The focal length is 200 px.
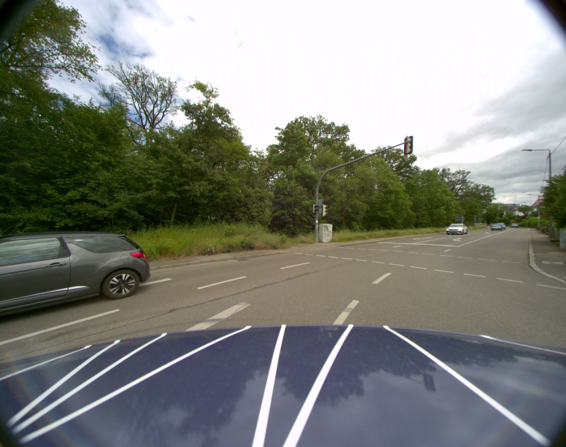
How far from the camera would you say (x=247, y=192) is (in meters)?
14.9

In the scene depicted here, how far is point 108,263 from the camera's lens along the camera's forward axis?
4.09m

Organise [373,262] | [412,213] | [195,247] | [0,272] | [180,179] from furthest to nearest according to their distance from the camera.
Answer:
[412,213] → [180,179] → [195,247] → [373,262] → [0,272]

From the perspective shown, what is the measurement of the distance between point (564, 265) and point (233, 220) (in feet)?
53.9

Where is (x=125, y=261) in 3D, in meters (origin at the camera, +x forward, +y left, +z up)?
(4.32, 3.45, -0.78)

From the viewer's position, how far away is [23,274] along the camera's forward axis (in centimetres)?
324

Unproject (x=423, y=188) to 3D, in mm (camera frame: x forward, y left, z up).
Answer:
(45029, -31686, 8349)

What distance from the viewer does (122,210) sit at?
32.9 feet

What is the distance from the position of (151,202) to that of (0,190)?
17.5 feet

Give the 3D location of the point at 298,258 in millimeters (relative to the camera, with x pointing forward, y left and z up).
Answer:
(9901, -732, -1631)

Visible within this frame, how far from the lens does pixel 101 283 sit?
156 inches

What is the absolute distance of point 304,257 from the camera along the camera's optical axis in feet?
33.1

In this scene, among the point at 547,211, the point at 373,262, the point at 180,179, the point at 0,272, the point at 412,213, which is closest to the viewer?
the point at 0,272

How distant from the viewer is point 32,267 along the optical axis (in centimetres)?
354

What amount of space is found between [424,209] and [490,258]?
4015 centimetres

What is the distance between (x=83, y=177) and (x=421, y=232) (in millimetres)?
35562

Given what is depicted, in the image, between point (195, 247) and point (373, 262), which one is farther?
point (195, 247)

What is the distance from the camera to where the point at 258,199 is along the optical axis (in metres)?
15.2

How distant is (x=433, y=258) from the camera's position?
9.60 metres

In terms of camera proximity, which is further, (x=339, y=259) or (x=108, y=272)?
(x=339, y=259)

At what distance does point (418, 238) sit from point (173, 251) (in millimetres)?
25203

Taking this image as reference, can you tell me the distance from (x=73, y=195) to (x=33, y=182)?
7.15 feet

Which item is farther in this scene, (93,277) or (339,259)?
(339,259)
